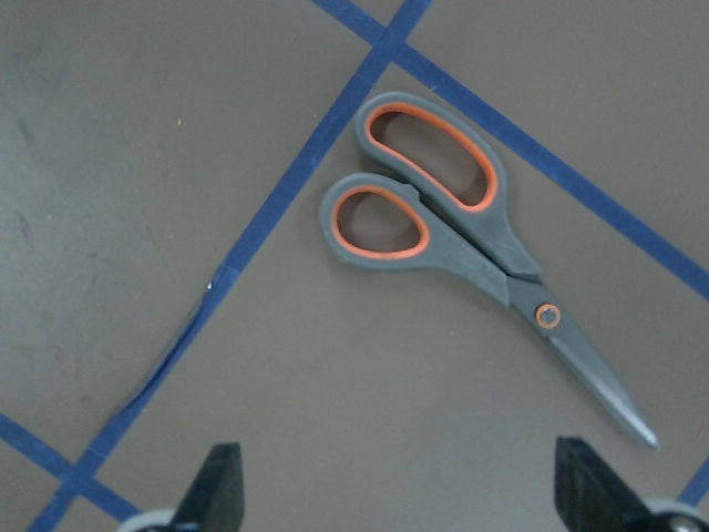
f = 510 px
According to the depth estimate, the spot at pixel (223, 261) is 229 mm from the camera.
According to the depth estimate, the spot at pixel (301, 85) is 226 mm from the camera.
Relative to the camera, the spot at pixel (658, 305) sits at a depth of 235 mm.
